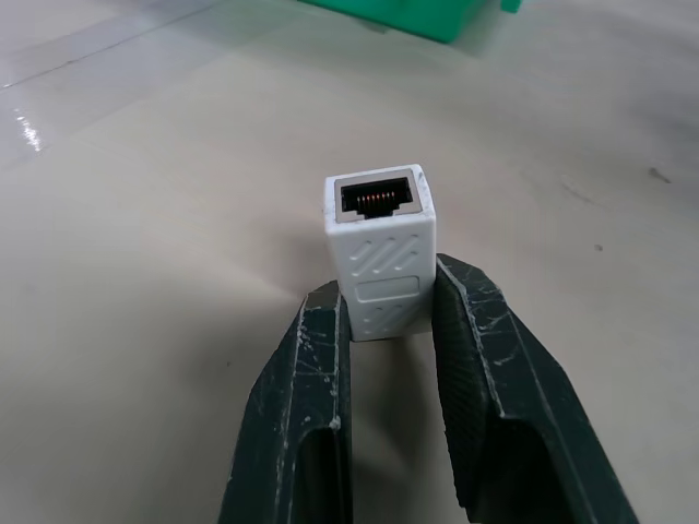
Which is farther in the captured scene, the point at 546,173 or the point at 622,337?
the point at 546,173

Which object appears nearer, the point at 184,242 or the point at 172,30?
the point at 184,242

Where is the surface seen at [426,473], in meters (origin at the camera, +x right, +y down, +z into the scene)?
(0.014, 0.039, 0.080)

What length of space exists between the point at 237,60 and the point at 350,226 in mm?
135

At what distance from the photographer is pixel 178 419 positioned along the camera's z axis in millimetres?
83

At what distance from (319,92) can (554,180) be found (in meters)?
0.091

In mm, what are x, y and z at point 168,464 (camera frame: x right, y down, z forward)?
(-32, 36, 77)

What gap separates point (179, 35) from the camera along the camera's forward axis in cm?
18.9

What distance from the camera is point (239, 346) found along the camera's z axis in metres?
0.095

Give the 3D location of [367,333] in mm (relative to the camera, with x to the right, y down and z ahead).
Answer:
(4, 15, 93)

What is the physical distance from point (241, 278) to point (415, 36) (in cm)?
16.1

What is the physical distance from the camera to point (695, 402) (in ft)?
0.303

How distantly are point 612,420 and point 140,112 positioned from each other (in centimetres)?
16.6

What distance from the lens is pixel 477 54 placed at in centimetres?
19.8

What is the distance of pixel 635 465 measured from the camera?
8.3cm

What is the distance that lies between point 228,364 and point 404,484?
0.043 metres

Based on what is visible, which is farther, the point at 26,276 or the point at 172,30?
the point at 172,30

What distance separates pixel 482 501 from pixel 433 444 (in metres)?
0.020

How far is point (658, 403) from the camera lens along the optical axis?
0.092 meters

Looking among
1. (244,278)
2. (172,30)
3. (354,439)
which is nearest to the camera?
(354,439)

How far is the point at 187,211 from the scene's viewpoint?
121mm

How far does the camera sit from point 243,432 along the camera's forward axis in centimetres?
5.9

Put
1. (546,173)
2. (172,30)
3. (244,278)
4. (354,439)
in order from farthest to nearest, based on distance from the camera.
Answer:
1. (172,30)
2. (546,173)
3. (244,278)
4. (354,439)
